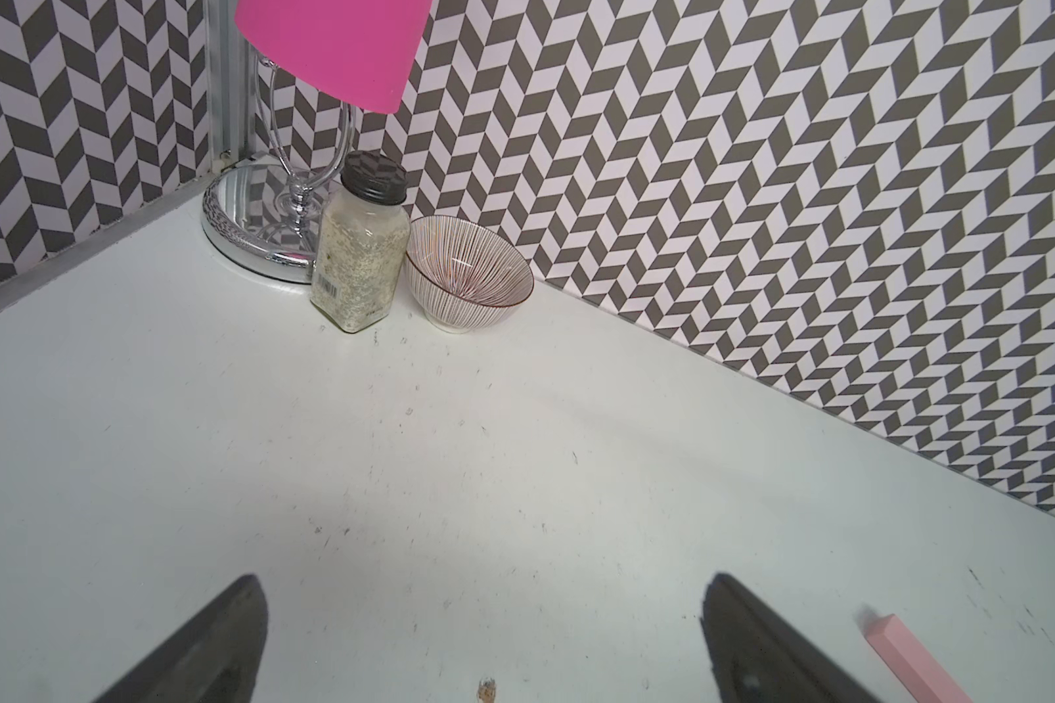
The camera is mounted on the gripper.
### Reading the photo left to right like a line of English text, do you come to the spice jar after or before the photo's centre?
before

### Turned upside down by a half turn, would the image show the spice jar in its left half?
no

### If the chrome stand @ (246, 222) swapped spots with whatever lies at the centre of the frame, would the centre item head left or right?
left

